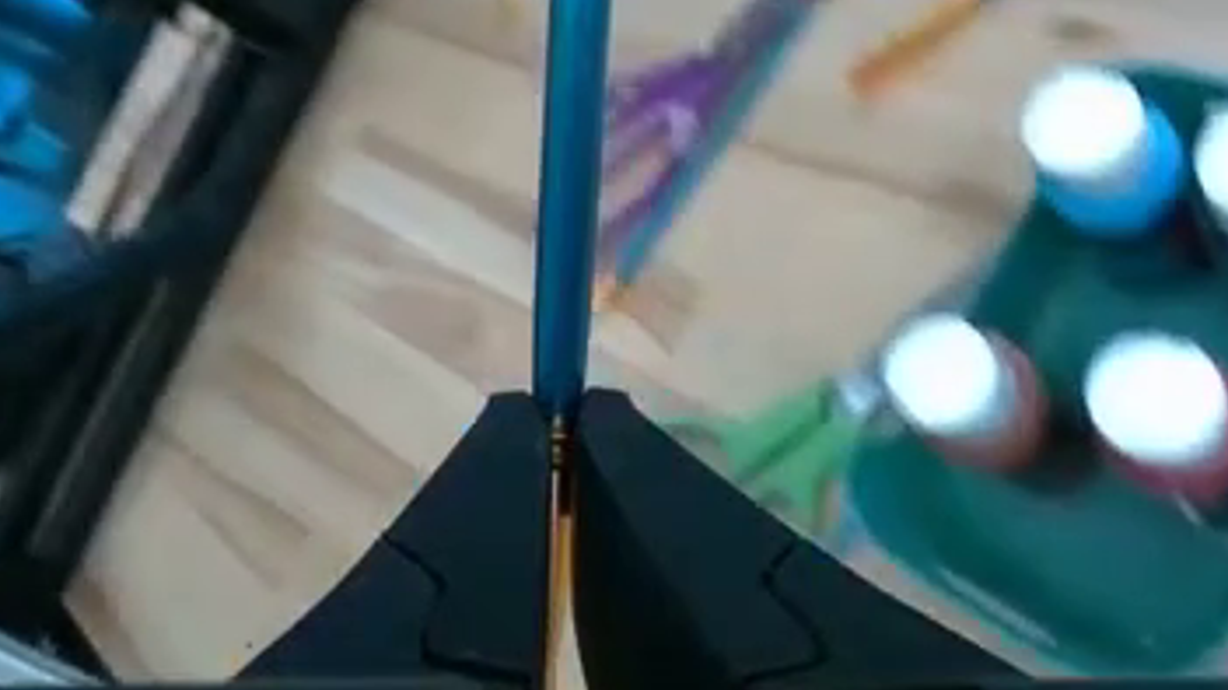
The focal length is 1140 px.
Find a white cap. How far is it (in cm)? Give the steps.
Pixel: (1156, 390)
Endpoints: (1158, 334), (1158, 464)
Size in pixels = 464 - 334 = 130 px
True size: about 2.8 cm
Depth = focal length * true size / size in pixels = 1140 * 2.8 / 130 = 24.6 cm
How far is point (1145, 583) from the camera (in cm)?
31.8
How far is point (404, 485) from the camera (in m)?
0.509
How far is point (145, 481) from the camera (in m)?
0.628
